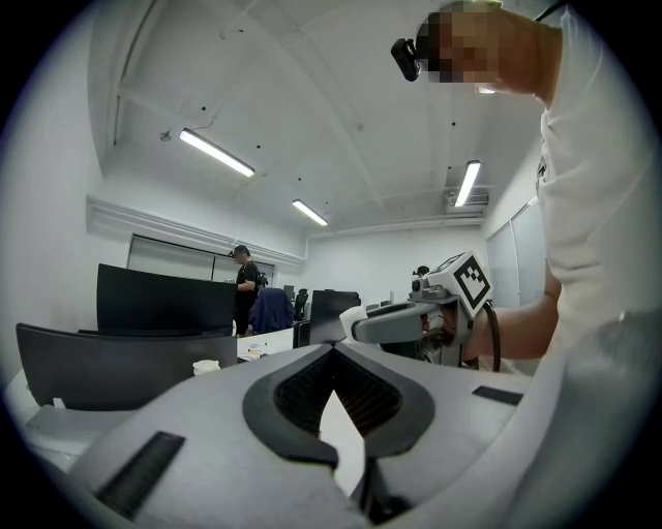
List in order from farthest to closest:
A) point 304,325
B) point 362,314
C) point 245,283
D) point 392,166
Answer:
point 392,166
point 245,283
point 304,325
point 362,314

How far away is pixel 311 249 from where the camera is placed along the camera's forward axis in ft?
17.029

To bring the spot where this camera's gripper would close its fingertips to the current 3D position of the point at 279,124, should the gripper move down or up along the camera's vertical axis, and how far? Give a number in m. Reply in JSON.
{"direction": "up", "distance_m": 2.199}

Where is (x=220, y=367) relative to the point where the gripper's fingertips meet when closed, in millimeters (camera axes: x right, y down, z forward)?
(-460, 368, 374)

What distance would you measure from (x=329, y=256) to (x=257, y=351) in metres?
3.985

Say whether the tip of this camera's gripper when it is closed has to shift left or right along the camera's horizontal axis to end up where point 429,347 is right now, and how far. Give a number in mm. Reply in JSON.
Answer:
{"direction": "right", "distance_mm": 121}

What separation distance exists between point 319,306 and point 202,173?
3.985m

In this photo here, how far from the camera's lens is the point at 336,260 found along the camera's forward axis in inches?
183.81

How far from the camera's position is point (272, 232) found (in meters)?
4.243

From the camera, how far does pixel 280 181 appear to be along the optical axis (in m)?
3.133

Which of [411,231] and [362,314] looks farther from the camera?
[411,231]

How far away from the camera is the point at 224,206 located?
3.116m

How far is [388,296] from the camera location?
3.793 m

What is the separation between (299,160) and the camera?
2.627 m

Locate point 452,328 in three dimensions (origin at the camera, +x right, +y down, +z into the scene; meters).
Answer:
(0.144, 0.077, 0.151)

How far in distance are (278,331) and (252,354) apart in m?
0.692

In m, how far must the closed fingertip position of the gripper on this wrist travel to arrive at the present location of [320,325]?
0.781

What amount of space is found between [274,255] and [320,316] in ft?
11.991

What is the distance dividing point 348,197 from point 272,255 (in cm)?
253.8

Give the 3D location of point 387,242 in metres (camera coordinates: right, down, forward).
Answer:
(1.492, -0.586, 4.055)

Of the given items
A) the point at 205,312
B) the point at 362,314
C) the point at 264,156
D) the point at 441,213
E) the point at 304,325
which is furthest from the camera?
the point at 441,213

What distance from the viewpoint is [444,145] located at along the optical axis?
1.886 m

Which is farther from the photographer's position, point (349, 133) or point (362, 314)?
point (349, 133)

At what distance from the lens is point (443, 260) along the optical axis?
332.2cm

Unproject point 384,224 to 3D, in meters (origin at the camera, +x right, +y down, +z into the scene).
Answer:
(1.350, -1.019, 3.859)

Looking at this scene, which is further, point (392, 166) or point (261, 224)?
point (261, 224)

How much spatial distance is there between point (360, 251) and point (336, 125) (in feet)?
10.306
